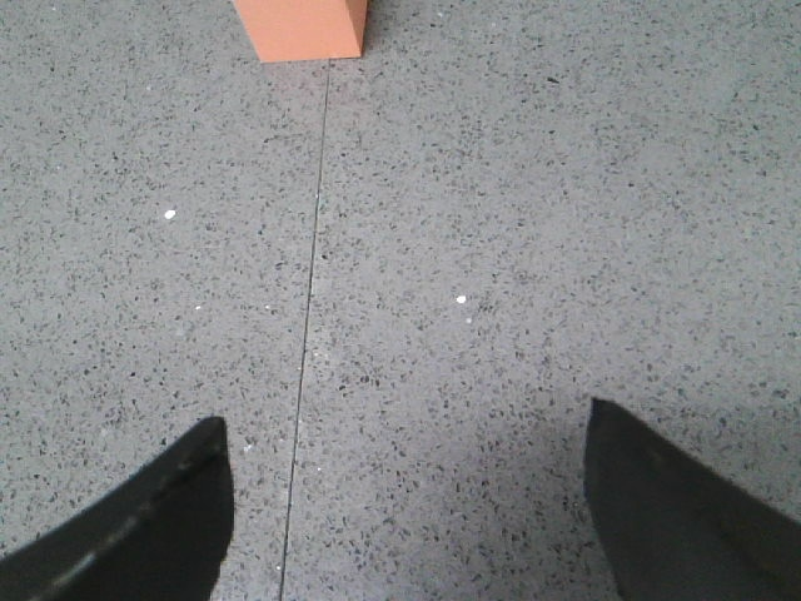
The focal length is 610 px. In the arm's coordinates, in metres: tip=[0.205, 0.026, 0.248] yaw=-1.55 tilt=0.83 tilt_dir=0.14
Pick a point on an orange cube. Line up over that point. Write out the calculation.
Orange cube: pixel (288, 30)
Where the gripper would land: (459, 528)
Gap right in the picture: about -0.078 m
Gap up in the picture: about 0.257 m
Picture right, in the arm's axes = (cos(yaw), sin(yaw)) = (cos(-1.55), sin(-1.55)) = (0.021, -1.000)
Picture up, in the arm's axes = (-sin(yaw), cos(yaw)) = (1.000, 0.021)
Move = gap right * picture right + gap up * picture up = -0.078 * (0.021, -1.000) + 0.257 * (1.000, 0.021) = (0.255, 0.083) m
New position = tip + move = (0.205, 0.026) + (0.255, 0.083) = (0.460, 0.109) m
Distance to move = sqrt(0.255^2 + 0.083^2) = 0.268 m
Lined up to begin with (within 0.02 m)? 0.268 >= 0.02, so no
